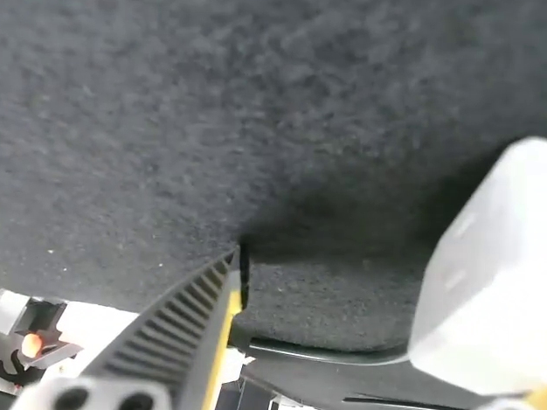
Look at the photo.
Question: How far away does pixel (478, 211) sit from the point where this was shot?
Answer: I'd say 6.8 cm.

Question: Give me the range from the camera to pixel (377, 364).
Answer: The depth is 17.1 cm.

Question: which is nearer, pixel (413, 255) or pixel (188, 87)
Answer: pixel (188, 87)

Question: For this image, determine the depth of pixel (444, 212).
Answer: Roughly 8.5 cm from the viewpoint.

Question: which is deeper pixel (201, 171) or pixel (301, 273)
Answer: Pixel (301, 273), I'd say.

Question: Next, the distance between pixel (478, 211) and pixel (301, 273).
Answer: approx 6.6 cm

